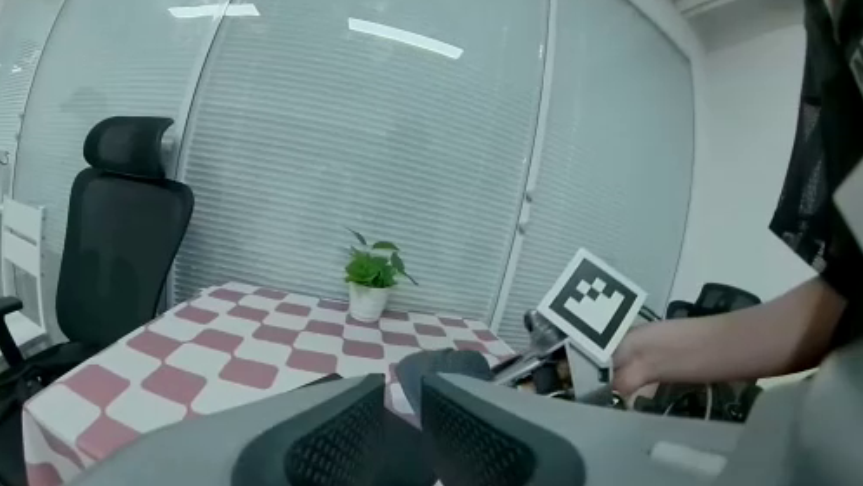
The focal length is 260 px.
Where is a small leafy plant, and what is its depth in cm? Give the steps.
Pixel: (375, 264)
Edge pixels: (380, 286), (384, 241)
Apparent span = √((384 - 380)² + (286 - 241)²) = 45 px
Actual span ≈ 11.9 cm
Depth = focal length · actual span / apparent span = 260 · 11.9 / 45 = 68.8 cm
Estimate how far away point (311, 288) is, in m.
0.76
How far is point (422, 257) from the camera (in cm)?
79.7
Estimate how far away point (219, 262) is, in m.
0.71
